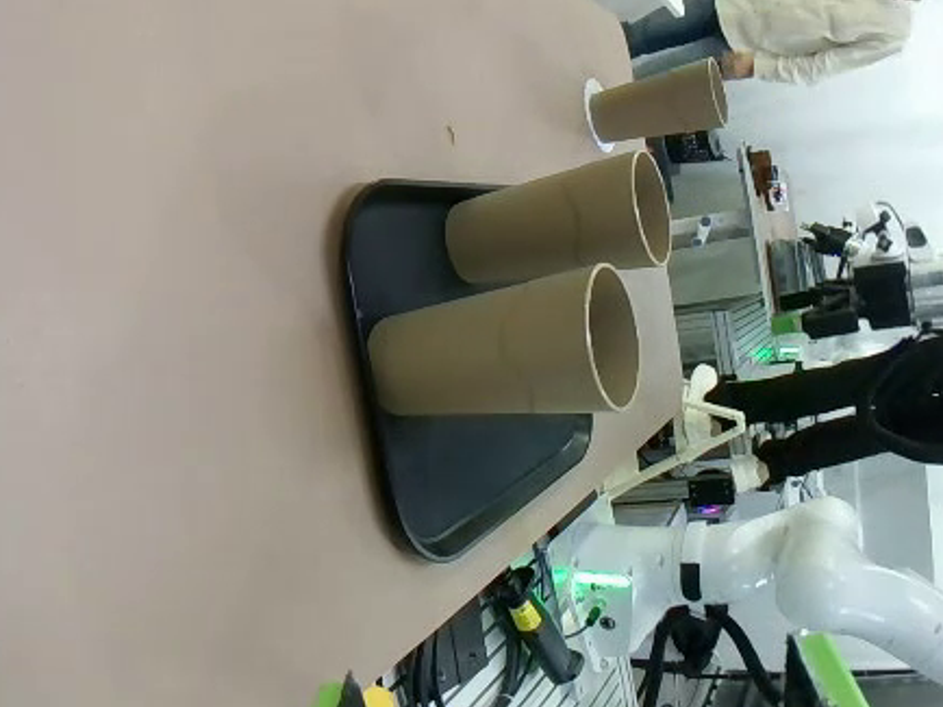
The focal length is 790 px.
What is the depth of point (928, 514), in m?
2.62
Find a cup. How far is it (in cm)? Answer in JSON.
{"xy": [605, 209], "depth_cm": 51.3}
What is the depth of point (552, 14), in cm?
84.1
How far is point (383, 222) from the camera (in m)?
0.50
